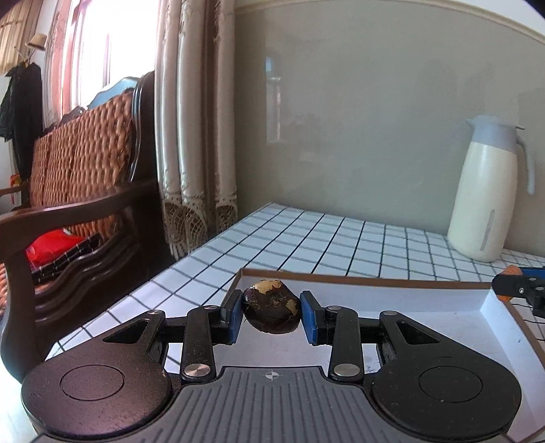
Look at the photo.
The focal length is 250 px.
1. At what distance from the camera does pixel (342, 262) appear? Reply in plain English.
Depth: 39.0 centimetres.
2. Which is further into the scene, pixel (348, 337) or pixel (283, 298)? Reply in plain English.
Pixel (283, 298) is deeper.
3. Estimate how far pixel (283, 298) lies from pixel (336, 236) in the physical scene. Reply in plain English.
35.8 centimetres or so.
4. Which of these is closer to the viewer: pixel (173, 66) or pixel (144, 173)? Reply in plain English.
pixel (173, 66)
